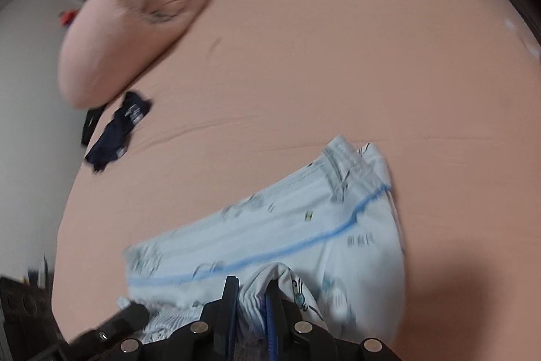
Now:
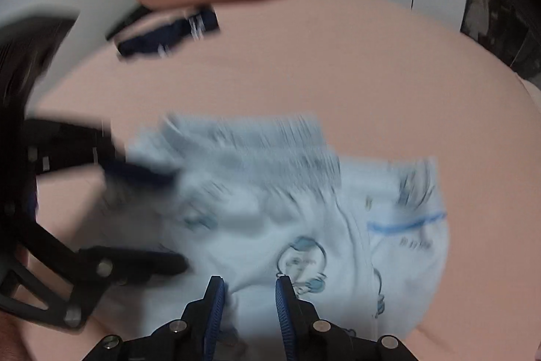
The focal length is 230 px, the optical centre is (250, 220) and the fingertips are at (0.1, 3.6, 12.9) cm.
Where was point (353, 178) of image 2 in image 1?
[286, 198]
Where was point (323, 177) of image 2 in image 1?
[260, 213]
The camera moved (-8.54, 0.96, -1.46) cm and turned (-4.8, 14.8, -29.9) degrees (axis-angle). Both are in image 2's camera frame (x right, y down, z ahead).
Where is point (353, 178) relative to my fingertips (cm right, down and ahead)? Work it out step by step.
Same point in image 1: (286, 198)
Lens distortion: small
With the camera's turn undone = (286, 198) rotated by (4.8, -14.8, 29.9) degrees = (240, 185)
Shift in x = 240 − 353 = -113 px
Pixels from centre = 240 − 250 = -10 px
Depth = (focal length × move right − pixels from centre × move ahead) / shift = (230 × (-8.54) − (-10) × (-1.46)) / (-113) = (-1964.2 − 14.6) / (-113) = -1978.8 / (-113) = 17.5 cm
Right of the camera ≈ 8.5 cm
Down from the camera ≈ -3.4 cm
From the fingertips = (right, down, depth) − fingertips = (8.5, -3.4, 17.5) − (0.1, 3.6, 12.9) = (8.4, -7.0, 4.6) cm
Between the fingers? no
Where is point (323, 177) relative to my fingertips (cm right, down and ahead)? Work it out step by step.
Same point in image 1: (260, 213)
Lens distortion: small
With the camera's turn undone = (260, 213) rotated by (4.8, -14.8, 29.9) degrees = (210, 185)
Shift in x = 210 − 323 = -113 px
Pixels from centre = 210 − 250 = -40 px
Depth = (focal length × move right − pixels from centre × move ahead) / shift = (230 × (-8.54) − (-40) × (-1.46)) / (-113) = (-1964.2 − 58.4) / (-113) = -2022.6 / (-113) = 17.9 cm
Right of the camera ≈ 6.0 cm
Down from the camera ≈ -3.5 cm
From the fingertips = (right, down, depth) − fingertips = (6.0, -3.5, 17.9) − (0.1, 3.6, 12.9) = (5.9, -7.1, 5.0) cm
Between the fingers? no
